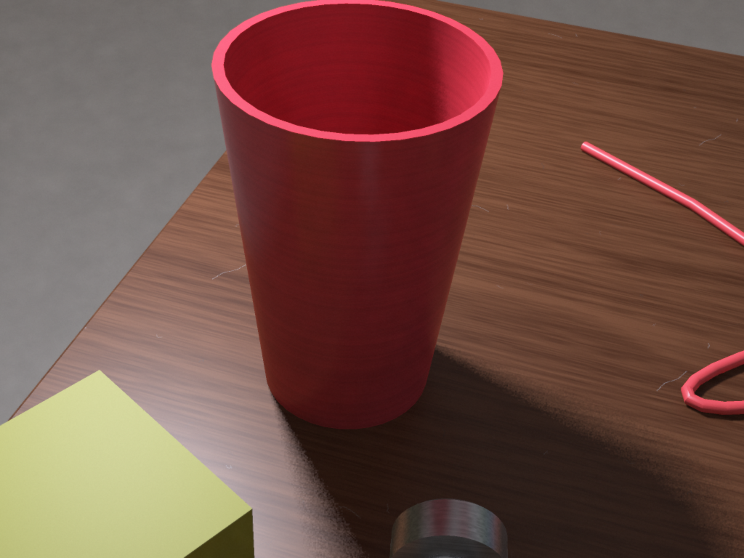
<question>Where along the depth axis is the spot at (468, 22), counting from the camera (cm)? Return JSON.</question>
<answer>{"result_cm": 54.6}</answer>
<question>Give the range difference of the spot at (325, 476) relative to the spot at (200, 542). [cm] Return JSON.</question>
<answer>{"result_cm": 8.9}</answer>
<question>Estimate the distance between the camera and the cup at (352, 200). [cm] Return JSON.</question>
<answer>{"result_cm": 26.4}</answer>
<question>Camera-to-spot at (217, 29) range (cm)? Return JSON.</question>
<answer>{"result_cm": 203.1}</answer>
<question>What distance separates the spot at (332, 365) from the camera (cm)? Return JSON.</question>
<answer>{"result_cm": 31.0}</answer>
<question>Depth of the spot at (632, 167) from the viewer (cm)? Return JSON.</question>
<answer>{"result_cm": 44.3}</answer>
